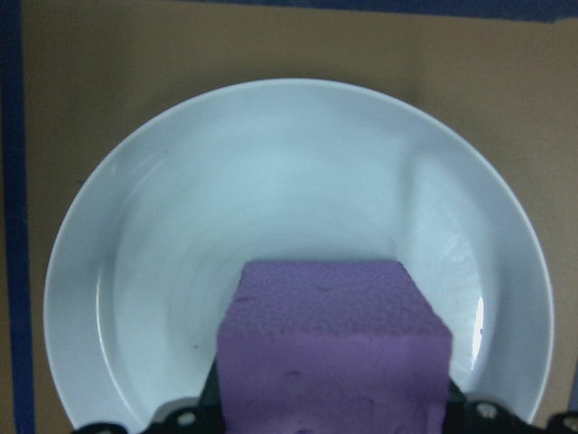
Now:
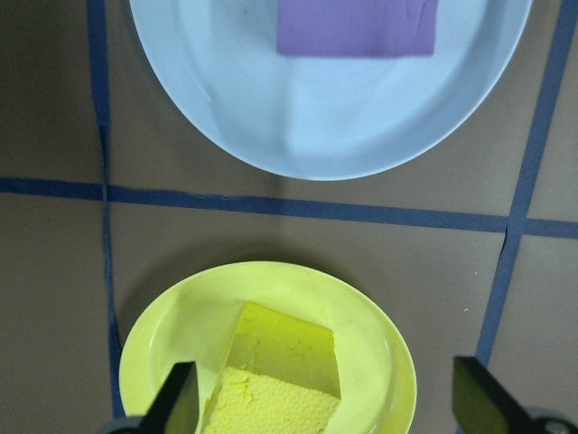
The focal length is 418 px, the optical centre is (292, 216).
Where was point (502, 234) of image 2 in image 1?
out of view
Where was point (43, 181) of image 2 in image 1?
out of view
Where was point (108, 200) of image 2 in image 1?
out of view
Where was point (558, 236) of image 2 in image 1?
out of view
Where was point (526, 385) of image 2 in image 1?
out of view
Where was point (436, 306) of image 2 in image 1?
out of view
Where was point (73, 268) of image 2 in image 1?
out of view
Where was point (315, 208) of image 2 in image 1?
out of view
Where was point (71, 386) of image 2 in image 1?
out of view
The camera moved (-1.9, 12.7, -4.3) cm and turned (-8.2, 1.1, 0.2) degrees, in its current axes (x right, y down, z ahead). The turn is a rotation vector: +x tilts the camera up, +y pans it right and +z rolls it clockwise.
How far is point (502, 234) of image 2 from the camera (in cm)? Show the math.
Match in image 1: out of view, so can't triangulate
Depth by eye ≈ 25.5 cm
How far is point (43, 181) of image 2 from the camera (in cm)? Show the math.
Match in image 1: out of view, so can't triangulate
Depth by eye ≈ 25.4 cm
